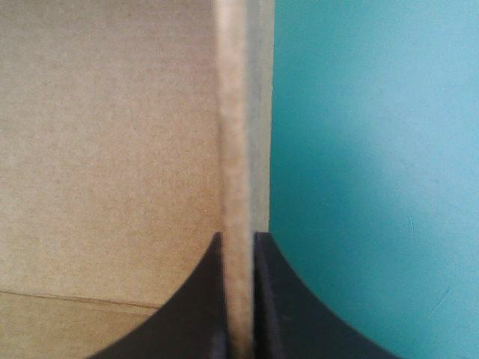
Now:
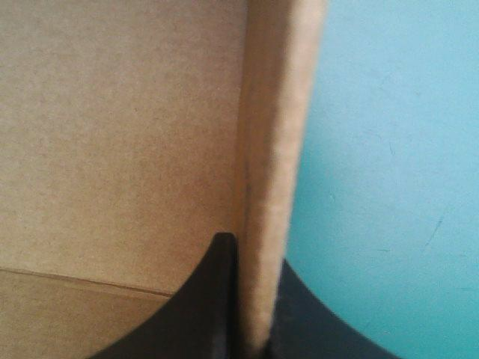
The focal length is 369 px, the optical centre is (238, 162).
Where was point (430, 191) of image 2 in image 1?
[434, 258]
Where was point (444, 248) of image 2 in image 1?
[442, 310]
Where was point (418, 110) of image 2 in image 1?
[428, 191]
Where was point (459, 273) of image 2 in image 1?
[453, 335]
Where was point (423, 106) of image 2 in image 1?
[433, 189]
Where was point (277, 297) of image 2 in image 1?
on the gripper
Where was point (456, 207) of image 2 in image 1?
[455, 276]
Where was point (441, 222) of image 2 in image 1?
[441, 286]
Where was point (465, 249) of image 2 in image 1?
[461, 314]
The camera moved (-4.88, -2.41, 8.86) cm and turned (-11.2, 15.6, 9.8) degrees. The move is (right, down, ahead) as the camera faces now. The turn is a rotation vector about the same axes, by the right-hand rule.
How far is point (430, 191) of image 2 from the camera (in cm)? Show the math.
Same point in image 1: (434, 258)
Lens distortion: small
With the camera's turn undone = (434, 258) rotated by (11.2, -15.6, -9.8) degrees = (322, 156)
Disparity in x = 322 - 430 = -108 px
Pixels from centre = 322 - 238 = 84 px
Depth = (focal length * move right - pixels from centre * move ahead) / disparity = (369 * (-4.88) - 84 * 8.86) / (-108) = (-1800.72 - 744.24) / (-108) = -2544.96 / (-108) = 23.6 cm
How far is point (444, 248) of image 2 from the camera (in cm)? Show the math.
Same point in image 1: (442, 310)
Lens distortion: small
With the camera's turn undone = (442, 310) rotated by (11.2, -15.6, -9.8) degrees = (332, 198)
Disparity in x = 332 - 444 = -112 px
Pixels from centre = 332 - 238 = 94 px
Depth = (focal length * move right - pixels from centre * move ahead) / disparity = (369 * (-4.88) - 94 * 8.86) / (-112) = (-1800.72 - 832.84) / (-112) = -2633.56 / (-112) = 23.5 cm
